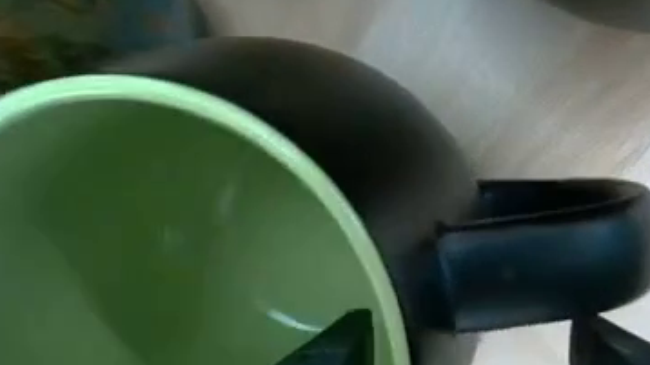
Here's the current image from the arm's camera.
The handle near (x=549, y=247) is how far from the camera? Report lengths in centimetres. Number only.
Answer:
7.8
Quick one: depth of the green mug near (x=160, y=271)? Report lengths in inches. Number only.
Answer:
6.1
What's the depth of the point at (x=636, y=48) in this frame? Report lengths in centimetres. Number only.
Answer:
13.7
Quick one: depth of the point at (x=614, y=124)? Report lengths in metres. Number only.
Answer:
0.141
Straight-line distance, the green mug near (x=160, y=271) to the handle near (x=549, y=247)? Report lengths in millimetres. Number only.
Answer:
106
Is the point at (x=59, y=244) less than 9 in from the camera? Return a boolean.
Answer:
True
